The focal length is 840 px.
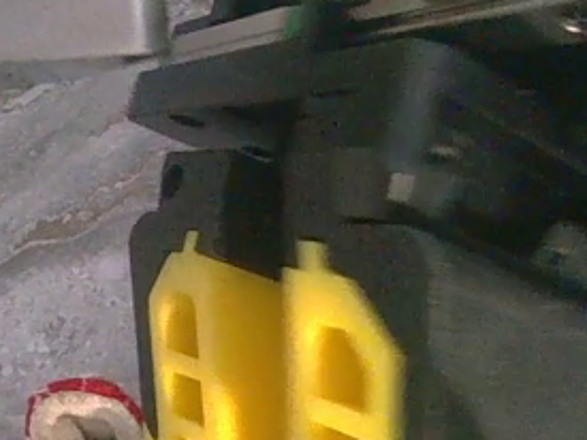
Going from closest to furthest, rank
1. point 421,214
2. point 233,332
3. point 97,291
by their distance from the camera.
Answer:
point 421,214 → point 233,332 → point 97,291

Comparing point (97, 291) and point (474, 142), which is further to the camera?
point (97, 291)

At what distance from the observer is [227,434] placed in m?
0.12

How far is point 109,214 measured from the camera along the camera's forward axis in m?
0.30

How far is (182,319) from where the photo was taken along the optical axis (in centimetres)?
13.3

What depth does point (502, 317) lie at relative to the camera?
0.09 meters

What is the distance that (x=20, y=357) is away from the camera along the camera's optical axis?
262mm

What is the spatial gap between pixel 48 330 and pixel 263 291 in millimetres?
160

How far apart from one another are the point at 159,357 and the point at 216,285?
0.067 ft

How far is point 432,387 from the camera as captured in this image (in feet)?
0.29

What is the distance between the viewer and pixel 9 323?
27.3 centimetres

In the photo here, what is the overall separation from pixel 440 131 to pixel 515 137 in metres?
0.01

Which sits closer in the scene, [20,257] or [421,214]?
[421,214]

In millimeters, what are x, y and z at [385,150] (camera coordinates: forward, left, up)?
(93, -10, 7)

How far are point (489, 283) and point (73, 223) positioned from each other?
0.754 feet

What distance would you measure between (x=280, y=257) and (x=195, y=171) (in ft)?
0.06

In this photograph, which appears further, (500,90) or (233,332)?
(233,332)

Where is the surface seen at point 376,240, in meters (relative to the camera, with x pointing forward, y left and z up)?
(0.094, -0.009, -0.002)

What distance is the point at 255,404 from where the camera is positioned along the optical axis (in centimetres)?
12.6

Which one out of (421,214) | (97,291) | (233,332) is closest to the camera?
(421,214)

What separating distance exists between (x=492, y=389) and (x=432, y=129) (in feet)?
0.09

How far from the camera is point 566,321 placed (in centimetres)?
9.7

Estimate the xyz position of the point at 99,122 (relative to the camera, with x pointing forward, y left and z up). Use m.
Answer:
(0.331, 0.078, 0.039)
